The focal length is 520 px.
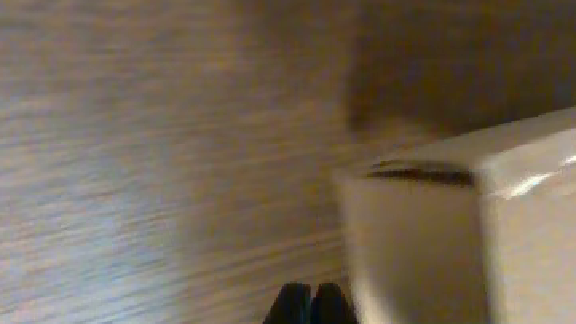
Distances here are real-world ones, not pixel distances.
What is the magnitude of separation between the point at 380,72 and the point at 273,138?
0.03 meters

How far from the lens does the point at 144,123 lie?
8.9 centimetres

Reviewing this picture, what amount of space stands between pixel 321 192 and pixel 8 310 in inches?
2.74

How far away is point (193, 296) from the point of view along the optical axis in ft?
0.44

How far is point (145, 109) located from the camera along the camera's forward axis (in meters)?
0.09

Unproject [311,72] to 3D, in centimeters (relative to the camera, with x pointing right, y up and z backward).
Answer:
(0.5, 1.7, -9.7)

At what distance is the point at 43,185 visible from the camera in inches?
3.52

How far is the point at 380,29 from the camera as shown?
0.10 m

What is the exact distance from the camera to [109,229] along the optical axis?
4.08 inches

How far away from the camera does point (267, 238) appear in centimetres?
13.0

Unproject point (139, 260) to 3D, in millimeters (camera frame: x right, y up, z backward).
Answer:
(-32, -21, -115)

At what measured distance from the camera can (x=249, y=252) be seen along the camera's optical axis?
0.429 ft

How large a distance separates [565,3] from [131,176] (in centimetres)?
10.4

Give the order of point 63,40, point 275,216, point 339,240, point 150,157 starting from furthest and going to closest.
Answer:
point 339,240 > point 275,216 > point 150,157 > point 63,40

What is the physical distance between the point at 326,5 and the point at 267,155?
0.04 m

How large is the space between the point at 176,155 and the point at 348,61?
37mm

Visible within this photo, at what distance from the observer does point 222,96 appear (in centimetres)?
9.2

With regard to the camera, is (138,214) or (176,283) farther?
(176,283)

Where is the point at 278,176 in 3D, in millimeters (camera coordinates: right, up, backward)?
(-2, -3, -115)

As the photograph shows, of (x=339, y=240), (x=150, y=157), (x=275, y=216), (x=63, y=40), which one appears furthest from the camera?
(x=339, y=240)

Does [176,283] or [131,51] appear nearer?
[131,51]

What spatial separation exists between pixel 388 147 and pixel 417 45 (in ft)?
0.10
